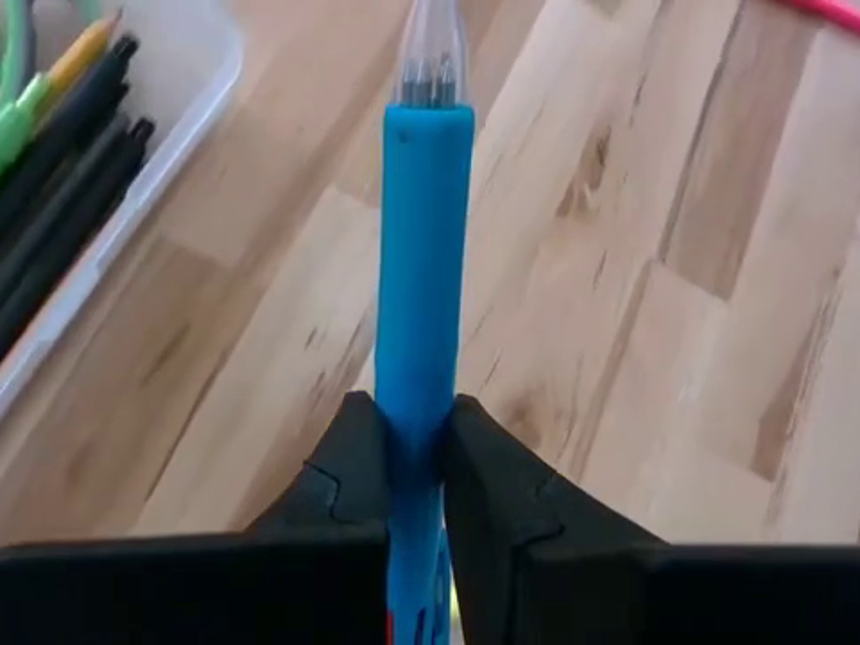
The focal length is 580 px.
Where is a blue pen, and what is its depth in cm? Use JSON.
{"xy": [429, 124], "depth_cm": 7.8}
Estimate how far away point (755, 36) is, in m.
0.29
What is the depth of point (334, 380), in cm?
21.3
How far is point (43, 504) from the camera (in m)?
0.18
